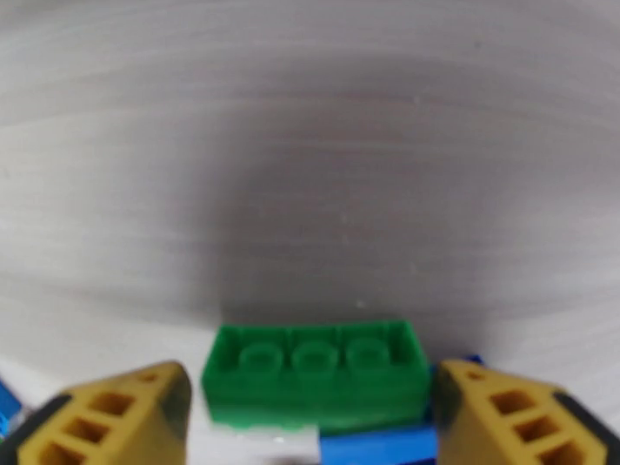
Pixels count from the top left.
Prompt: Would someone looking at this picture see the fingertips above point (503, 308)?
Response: No.

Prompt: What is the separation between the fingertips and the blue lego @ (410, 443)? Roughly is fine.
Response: The blue lego @ (410, 443) is located 4 cm from the end effector's fingertips.

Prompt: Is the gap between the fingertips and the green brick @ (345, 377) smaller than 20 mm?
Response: Yes.

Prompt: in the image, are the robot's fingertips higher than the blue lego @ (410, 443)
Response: Yes.

